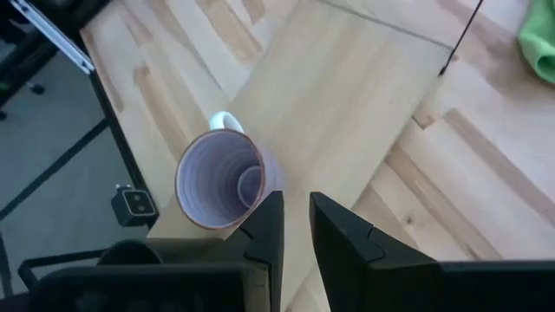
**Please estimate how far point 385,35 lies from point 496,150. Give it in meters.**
0.177 m

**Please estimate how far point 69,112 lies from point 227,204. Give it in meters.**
1.996 m

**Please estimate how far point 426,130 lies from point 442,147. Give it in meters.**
0.027 m

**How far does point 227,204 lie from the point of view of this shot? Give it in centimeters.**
30.1 cm

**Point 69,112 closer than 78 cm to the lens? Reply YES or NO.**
NO

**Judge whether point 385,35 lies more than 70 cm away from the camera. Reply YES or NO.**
NO

